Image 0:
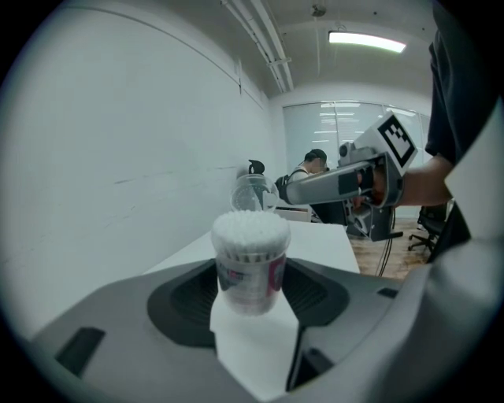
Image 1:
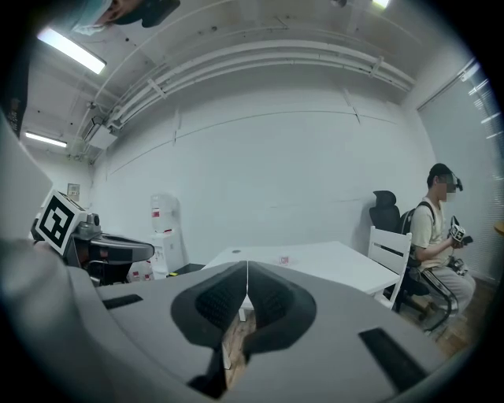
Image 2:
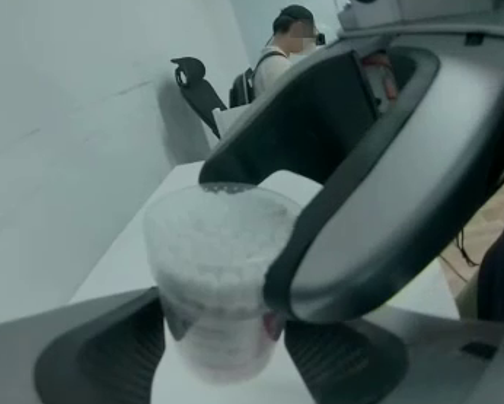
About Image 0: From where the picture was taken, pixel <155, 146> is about 488 millimetres away.
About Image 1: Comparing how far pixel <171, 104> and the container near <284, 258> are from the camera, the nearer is the container near <284, 258>.
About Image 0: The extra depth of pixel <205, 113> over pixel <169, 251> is 175 millimetres.
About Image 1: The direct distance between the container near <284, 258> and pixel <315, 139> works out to 1230 millimetres.
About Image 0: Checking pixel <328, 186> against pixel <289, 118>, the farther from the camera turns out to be pixel <289, 118>.
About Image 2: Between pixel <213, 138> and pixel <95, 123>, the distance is 1067 millimetres.
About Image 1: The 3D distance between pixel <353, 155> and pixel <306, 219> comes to 909 millimetres.
